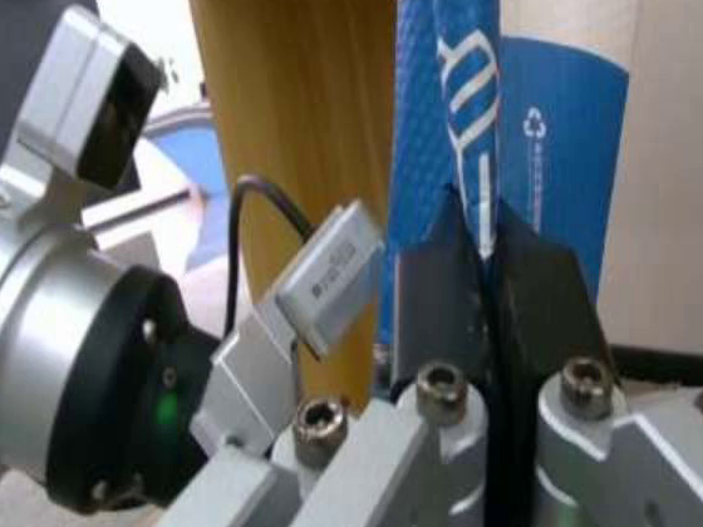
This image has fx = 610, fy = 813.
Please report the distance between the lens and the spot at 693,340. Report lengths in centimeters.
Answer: 91.7
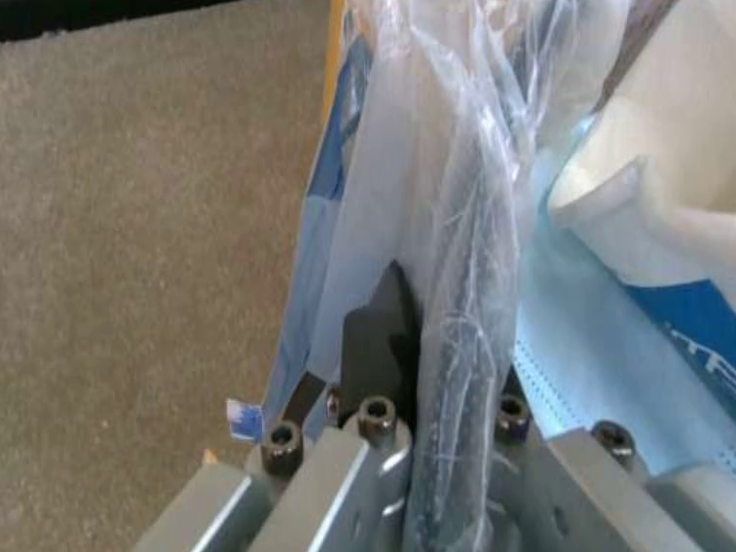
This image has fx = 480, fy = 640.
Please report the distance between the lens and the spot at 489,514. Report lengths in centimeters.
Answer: 9.9
